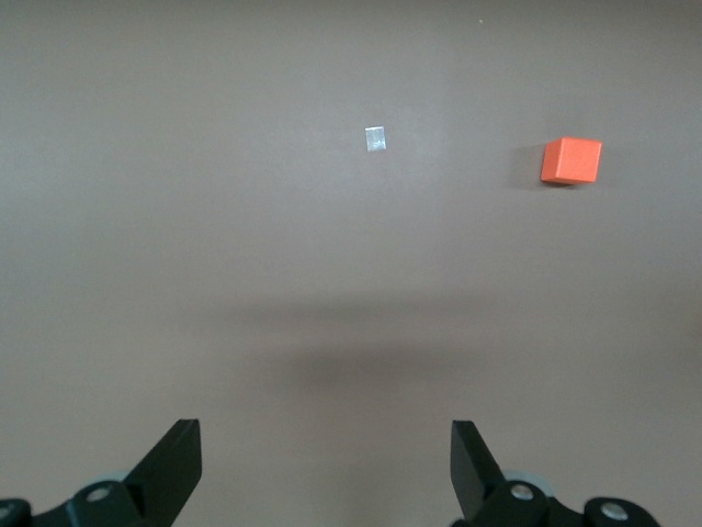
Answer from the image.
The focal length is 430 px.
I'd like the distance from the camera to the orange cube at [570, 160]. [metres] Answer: 0.507 metres.
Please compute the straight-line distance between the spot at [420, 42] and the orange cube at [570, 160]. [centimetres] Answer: 23.8 centimetres.
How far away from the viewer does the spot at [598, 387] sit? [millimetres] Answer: 601 millimetres.
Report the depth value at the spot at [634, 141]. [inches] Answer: 21.7 inches.
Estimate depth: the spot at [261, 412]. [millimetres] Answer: 613 millimetres.
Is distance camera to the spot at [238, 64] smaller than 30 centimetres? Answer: No.
